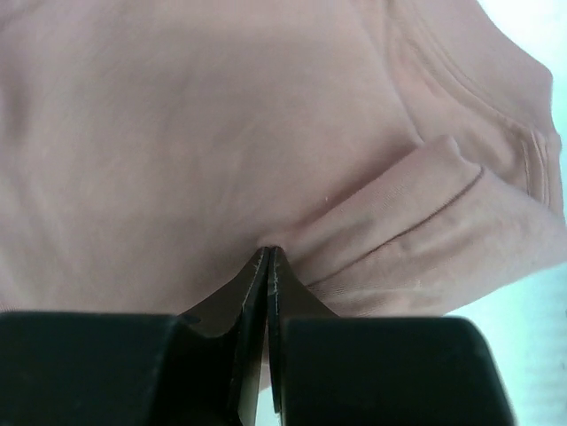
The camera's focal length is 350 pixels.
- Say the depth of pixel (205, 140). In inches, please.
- 5.4 inches from the camera.
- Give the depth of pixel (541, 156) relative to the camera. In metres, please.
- About 0.134 metres.
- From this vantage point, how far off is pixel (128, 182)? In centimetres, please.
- Estimated at 13.8 centimetres.
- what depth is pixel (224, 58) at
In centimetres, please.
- That's 13.2 centimetres.
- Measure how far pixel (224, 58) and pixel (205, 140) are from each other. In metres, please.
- That's roughly 0.032 metres.
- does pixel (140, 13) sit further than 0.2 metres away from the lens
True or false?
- false
